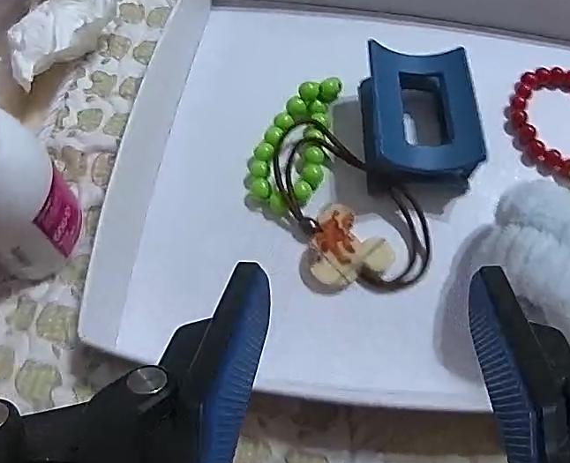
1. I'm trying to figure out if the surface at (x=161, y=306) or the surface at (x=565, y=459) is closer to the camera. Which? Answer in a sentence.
The surface at (x=565, y=459) sits closer.
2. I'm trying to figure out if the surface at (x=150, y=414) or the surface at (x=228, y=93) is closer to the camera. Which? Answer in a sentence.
The surface at (x=150, y=414) sits closer.
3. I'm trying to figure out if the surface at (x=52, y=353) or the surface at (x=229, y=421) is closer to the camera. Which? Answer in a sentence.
The surface at (x=229, y=421) sits closer.
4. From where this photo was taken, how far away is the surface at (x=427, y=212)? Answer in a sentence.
The surface at (x=427, y=212) sits about 234 millimetres away.
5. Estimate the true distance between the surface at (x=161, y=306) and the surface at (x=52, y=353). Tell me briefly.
Roughly 51 millimetres.
